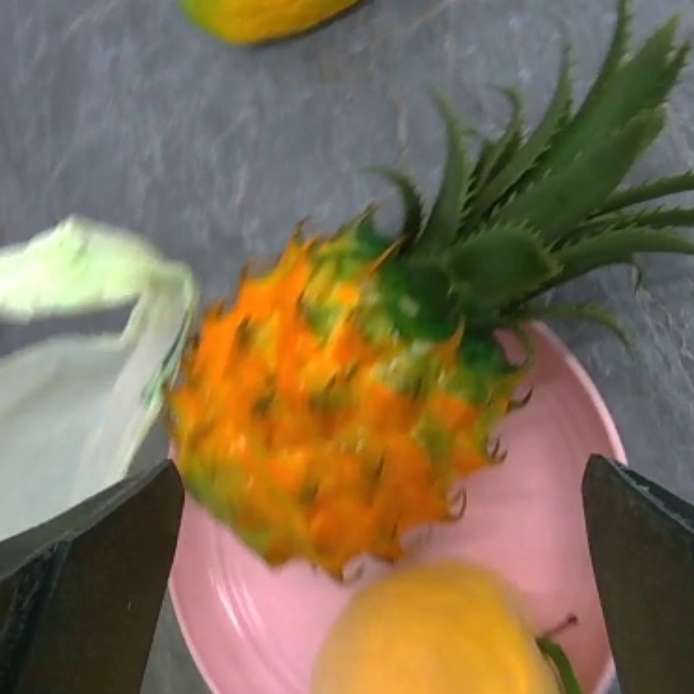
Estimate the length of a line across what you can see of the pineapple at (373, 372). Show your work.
Physical span: about 16.2 cm
Opposite edges: (211, 511), (663, 124)
Span in pixels = sqrt((663 - 211)^2 + (511 - 124)^2) = 595 px
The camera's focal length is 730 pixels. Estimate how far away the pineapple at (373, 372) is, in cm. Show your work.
Distance = focal length * physical span / span in pixels = 730 * 16.2 / 595 = 19.9 cm
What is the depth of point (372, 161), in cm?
31.2
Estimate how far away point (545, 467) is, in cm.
26.0
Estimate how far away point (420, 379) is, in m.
0.198
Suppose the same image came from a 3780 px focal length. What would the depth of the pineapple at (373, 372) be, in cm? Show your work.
Distance = focal length * physical span / span in pixels = 3780 * 16.2 / 595 = 102.9 cm
